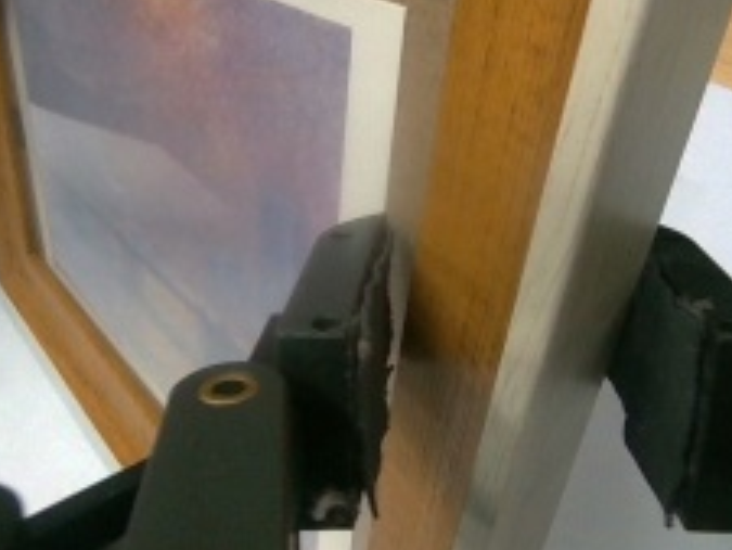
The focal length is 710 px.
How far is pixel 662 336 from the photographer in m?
0.079

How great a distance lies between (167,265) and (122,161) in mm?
31

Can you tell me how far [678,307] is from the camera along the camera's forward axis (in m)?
0.075

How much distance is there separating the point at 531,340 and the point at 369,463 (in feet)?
0.073

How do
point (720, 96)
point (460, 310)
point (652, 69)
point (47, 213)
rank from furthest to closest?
point (720, 96)
point (47, 213)
point (460, 310)
point (652, 69)

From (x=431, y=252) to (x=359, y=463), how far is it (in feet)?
0.085

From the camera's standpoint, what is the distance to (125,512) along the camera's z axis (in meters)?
0.070

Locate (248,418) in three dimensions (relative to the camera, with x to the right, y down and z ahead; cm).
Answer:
(-1.0, 1.3, 6.6)

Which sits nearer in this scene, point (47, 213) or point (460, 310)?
point (460, 310)

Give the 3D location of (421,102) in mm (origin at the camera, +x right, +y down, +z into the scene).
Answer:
(7, -21, 84)

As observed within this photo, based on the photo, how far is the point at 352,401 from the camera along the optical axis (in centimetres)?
7.4

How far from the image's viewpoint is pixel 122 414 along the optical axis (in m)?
0.230

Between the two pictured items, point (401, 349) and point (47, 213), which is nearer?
point (401, 349)

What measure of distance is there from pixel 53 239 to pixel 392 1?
0.662ft

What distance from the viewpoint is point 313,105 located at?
0.334ft

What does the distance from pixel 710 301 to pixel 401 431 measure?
0.044 meters

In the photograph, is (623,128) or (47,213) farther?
(47,213)

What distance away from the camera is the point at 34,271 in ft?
0.868

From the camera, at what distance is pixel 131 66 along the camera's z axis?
0.174m

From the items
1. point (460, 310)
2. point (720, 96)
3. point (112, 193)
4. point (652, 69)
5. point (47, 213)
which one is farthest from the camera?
point (720, 96)

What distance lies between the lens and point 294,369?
7.4 cm

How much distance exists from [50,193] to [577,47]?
0.722 ft

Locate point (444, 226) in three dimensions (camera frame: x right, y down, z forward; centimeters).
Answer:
(0.9, -0.6, 8.2)
